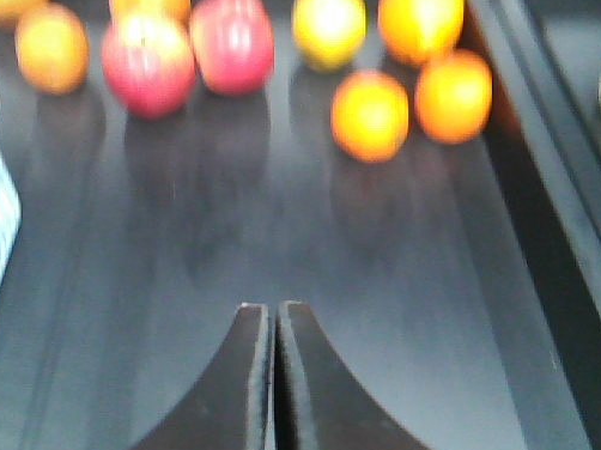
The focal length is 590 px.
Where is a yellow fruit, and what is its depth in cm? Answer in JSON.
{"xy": [328, 18], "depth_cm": 63.9}
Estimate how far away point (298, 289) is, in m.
0.510
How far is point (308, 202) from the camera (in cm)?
57.0
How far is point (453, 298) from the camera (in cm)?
50.3
